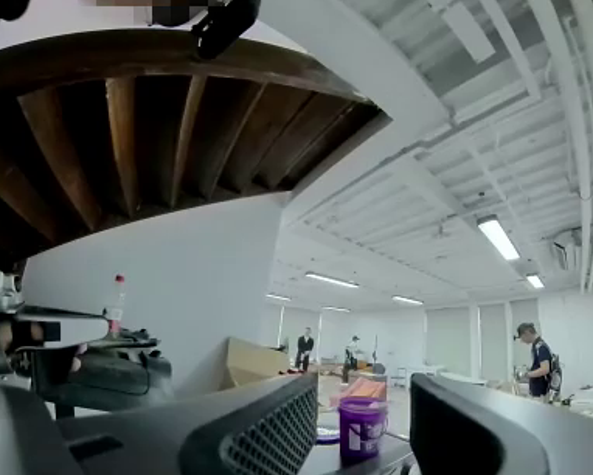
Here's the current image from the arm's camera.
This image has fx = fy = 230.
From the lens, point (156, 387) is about 0.5 meters away.
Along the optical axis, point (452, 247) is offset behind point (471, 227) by 0.8 meters.
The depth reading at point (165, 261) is 1.6 meters.
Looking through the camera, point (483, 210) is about 1.7 meters away.
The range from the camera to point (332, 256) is 3.9 meters.
